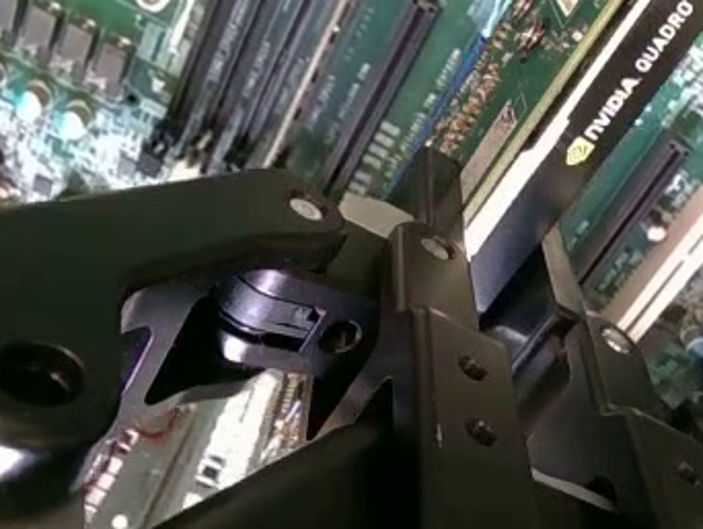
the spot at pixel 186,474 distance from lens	0.228 m
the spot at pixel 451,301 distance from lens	0.106 m
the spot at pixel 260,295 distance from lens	0.105 m
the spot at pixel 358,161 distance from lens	0.239 m
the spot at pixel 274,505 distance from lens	0.072 m
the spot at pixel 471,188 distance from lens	0.133 m
